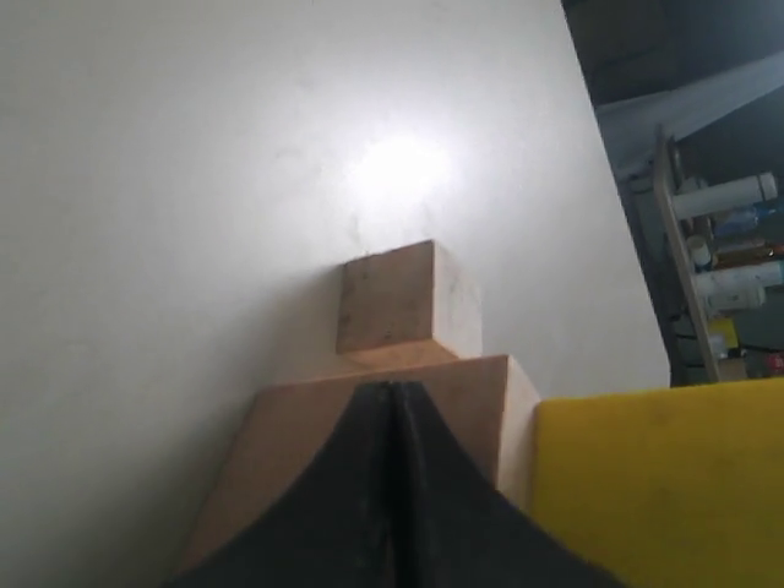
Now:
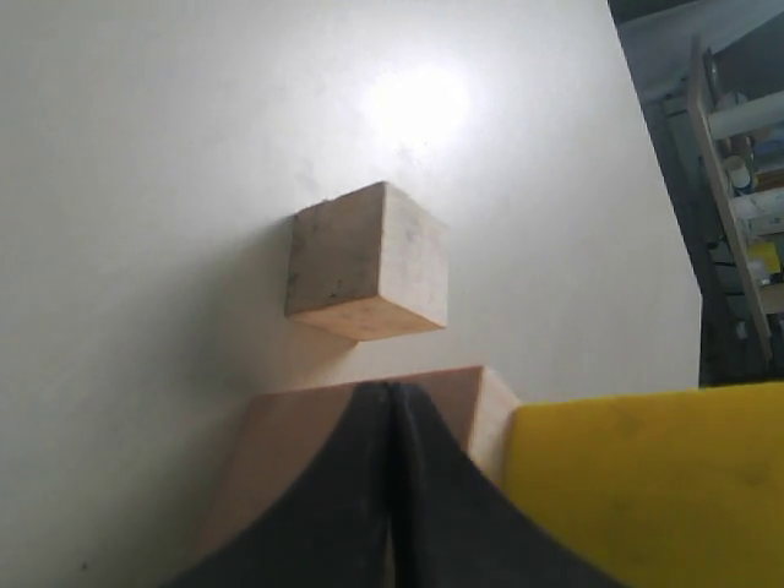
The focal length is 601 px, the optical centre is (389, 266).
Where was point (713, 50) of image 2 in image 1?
[676, 138]
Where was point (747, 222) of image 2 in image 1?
[707, 298]
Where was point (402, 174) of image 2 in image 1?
[426, 232]
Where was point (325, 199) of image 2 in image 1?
[372, 252]
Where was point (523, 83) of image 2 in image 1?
[523, 158]
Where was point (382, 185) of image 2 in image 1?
[431, 243]
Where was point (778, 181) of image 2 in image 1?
[736, 262]
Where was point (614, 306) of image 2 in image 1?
[598, 369]
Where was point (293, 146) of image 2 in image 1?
[345, 203]
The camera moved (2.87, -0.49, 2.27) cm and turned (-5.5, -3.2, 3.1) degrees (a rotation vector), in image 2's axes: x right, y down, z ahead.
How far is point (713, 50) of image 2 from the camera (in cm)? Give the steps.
Match in image 1: (676, 138)
Lens distortion: small
With the camera's turn undone = (676, 138) rotated by (5.5, 3.2, -3.1) degrees = (718, 54)
Shift in x = 718 - 713 = 5 px, too small to triangulate
Depth by eye ≈ 198.8 cm
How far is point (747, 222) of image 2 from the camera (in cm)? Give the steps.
Match in image 1: (707, 298)
Lens distortion: small
With the camera's turn undone = (707, 298) rotated by (5.5, 3.2, -3.1) degrees = (751, 222)
Shift in x = 751 - 747 = 4 px, too small to triangulate
Depth by eye ≈ 153.1 cm
